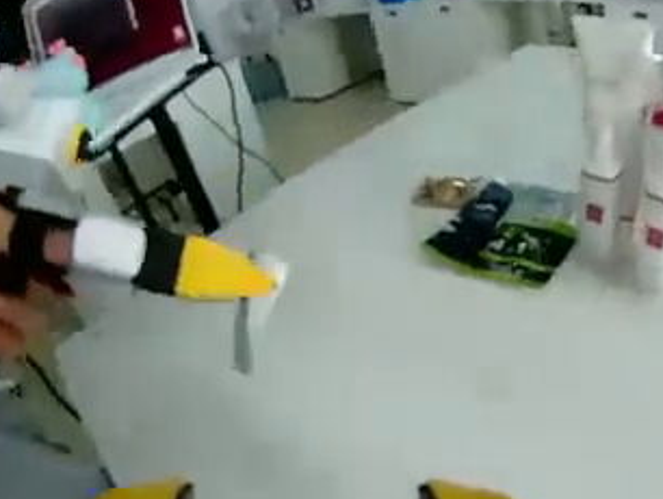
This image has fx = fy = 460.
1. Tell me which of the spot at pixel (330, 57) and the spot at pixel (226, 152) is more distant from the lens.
spot at pixel (330, 57)
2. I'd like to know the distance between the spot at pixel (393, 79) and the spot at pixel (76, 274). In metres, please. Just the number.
3.10
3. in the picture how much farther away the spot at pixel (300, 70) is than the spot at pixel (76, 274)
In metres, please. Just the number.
3.43
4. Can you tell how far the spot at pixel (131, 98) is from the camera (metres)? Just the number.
0.48
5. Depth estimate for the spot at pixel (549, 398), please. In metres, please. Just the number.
0.24
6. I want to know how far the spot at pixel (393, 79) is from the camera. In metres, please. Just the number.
2.99
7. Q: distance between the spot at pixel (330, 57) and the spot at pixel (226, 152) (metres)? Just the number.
1.94
